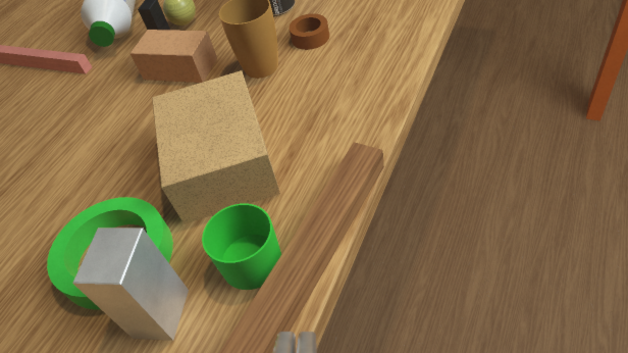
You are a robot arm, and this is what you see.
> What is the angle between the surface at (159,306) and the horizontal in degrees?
90°
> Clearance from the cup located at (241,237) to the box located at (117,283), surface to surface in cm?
3 centimeters
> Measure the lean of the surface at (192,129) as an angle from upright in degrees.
90°
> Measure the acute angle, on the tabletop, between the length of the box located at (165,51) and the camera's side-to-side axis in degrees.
15°
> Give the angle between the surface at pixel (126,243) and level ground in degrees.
0°
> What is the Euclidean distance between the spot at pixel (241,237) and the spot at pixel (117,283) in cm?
14 centimeters
